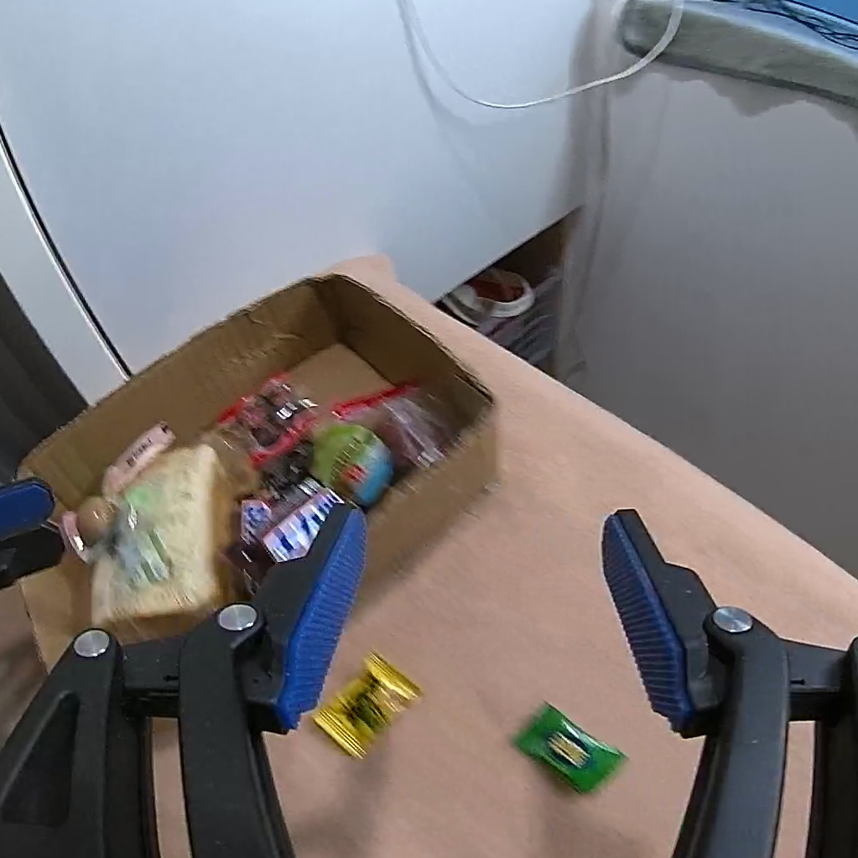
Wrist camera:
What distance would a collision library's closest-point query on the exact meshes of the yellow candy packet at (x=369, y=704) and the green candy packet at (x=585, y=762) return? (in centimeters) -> 5
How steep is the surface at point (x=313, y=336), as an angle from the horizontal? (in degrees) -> 79
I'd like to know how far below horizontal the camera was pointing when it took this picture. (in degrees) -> 53
